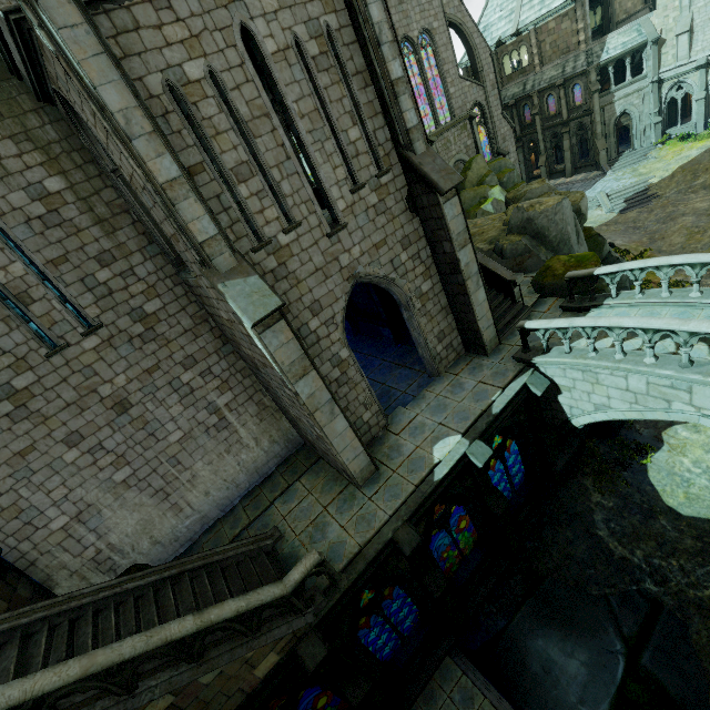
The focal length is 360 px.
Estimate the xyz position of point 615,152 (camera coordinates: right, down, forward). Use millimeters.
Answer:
(26106, -20317, 35625)

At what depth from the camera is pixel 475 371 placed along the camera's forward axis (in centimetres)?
1273

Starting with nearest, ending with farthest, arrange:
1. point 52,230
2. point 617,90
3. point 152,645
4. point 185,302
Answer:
point 152,645 → point 52,230 → point 185,302 → point 617,90

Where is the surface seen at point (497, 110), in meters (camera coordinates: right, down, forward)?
(13.72, -23.54, 34.16)

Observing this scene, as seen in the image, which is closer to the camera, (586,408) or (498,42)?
(586,408)

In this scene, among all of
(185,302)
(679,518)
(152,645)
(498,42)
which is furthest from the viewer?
(498,42)

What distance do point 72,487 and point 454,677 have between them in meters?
12.8

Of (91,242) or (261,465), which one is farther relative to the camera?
(261,465)

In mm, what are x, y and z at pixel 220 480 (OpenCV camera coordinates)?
(-4586, 4284, 12078)

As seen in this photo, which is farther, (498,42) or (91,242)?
(498,42)

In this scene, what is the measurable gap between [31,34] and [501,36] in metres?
46.2

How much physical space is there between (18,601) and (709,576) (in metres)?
19.1

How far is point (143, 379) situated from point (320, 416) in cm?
565

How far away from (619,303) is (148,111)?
13.7 m

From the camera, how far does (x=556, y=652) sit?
10.8 m

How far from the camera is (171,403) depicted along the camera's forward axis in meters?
11.1

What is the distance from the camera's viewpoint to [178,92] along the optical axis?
23.8 ft

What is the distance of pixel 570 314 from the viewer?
42.5ft

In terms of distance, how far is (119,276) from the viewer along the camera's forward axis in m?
10.0

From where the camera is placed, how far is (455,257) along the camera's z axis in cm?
1127

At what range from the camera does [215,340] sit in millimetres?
11602

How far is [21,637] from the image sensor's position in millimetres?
7148

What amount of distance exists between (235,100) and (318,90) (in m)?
2.24
